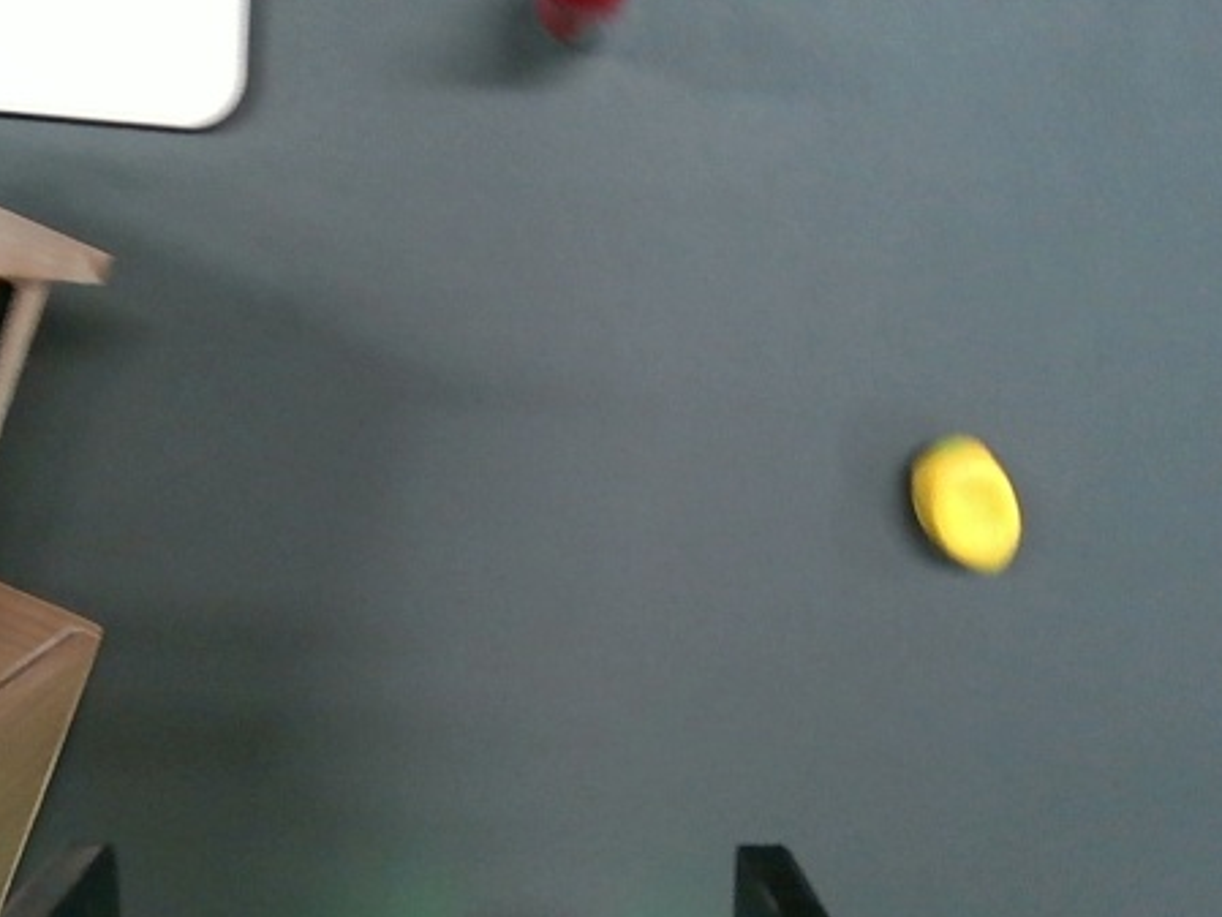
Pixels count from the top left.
Question: If a printed copy of the photo were rotated by 180 degrees twice, where would the yellow lemon be, left or right?
Answer: right

Question: If the image were cropped to keep only x < width / 2, would the yellow lemon be cut out?
Answer: yes

